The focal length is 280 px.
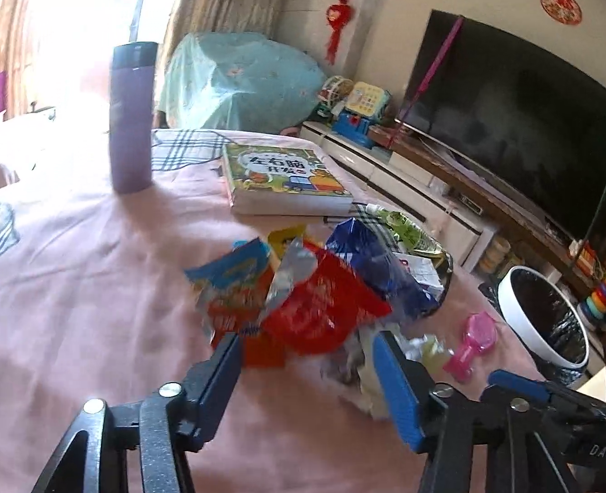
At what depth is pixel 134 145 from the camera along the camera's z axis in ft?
0.948

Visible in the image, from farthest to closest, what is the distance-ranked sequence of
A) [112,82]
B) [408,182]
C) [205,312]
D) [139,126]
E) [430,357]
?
1. [408,182]
2. [139,126]
3. [112,82]
4. [205,312]
5. [430,357]

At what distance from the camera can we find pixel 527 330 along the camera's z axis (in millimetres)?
252

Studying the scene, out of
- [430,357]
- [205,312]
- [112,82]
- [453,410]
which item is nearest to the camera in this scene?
[453,410]

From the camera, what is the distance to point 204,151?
443 millimetres

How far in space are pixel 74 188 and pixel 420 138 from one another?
148.4 cm

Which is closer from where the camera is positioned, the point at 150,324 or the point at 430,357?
the point at 430,357

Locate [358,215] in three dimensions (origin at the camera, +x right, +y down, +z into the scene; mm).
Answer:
(77, -43, 385)

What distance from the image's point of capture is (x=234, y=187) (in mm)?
312

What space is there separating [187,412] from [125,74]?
1.132ft

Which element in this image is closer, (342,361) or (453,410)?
(453,410)

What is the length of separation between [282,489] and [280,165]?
383 mm

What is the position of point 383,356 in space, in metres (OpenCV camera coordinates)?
(0.032, 0.043, 0.102)

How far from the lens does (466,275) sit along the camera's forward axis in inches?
12.97

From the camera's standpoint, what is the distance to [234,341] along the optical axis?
0.106m

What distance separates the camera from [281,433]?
148 mm

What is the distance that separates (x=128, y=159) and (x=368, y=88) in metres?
1.422

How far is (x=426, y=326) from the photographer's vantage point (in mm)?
251

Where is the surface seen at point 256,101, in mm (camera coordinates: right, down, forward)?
(-256, -796, 1376)

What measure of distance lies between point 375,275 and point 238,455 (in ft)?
0.494

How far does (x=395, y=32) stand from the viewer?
1286mm

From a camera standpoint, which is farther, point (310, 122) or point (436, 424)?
point (310, 122)

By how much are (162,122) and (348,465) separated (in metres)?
2.294
